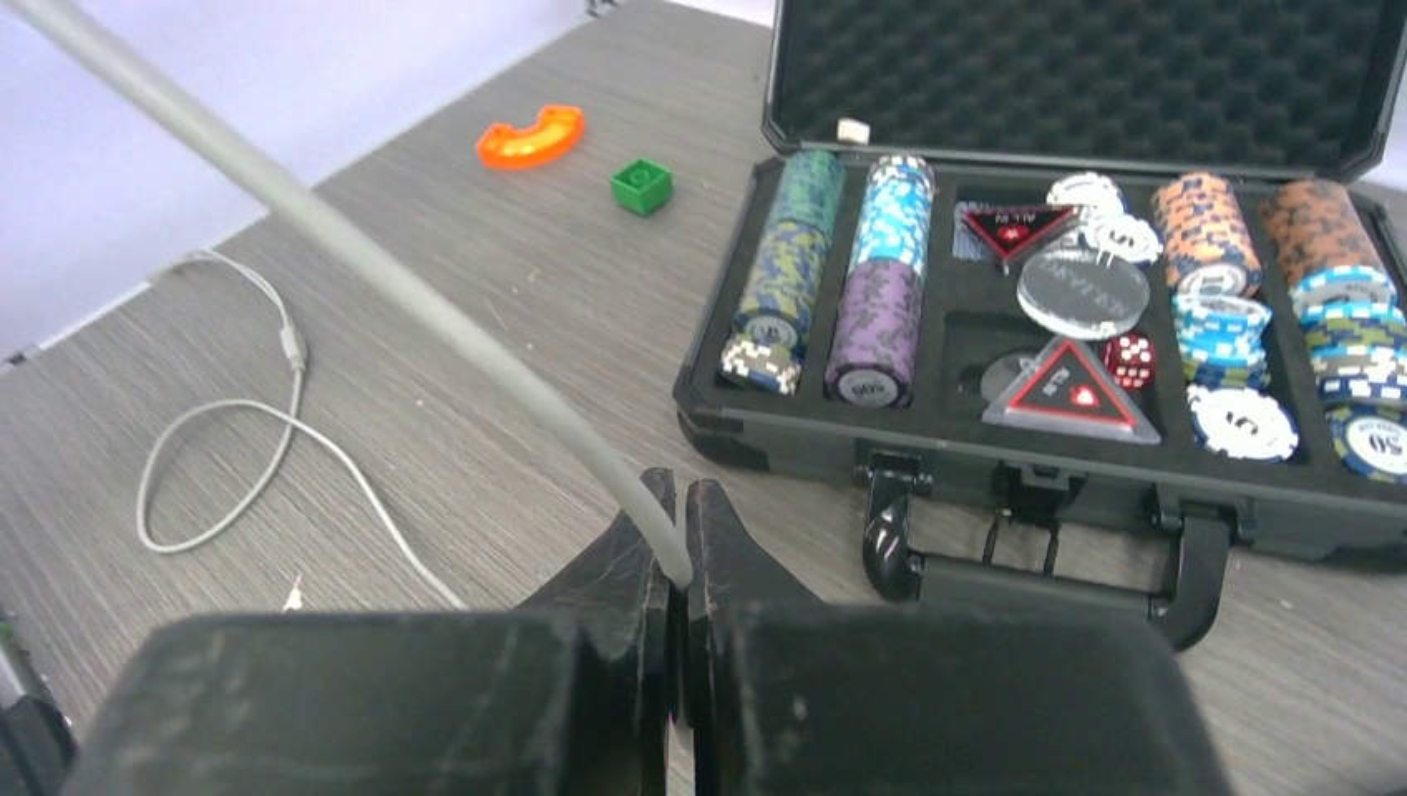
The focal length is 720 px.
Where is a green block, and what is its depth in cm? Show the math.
Location: (639, 186)
Endpoints: (618, 204), (669, 169)
Span in pixels = sqrt((669 - 618)^2 + (204 - 169)^2) = 62 px
Actual span ≈ 4.3 cm
Distance from the camera = focal length * actual span / span in pixels = 720 * 4.3 / 62 = 49.9 cm
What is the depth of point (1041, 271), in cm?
35.6
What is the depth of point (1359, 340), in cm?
30.5
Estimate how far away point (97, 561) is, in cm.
37.9
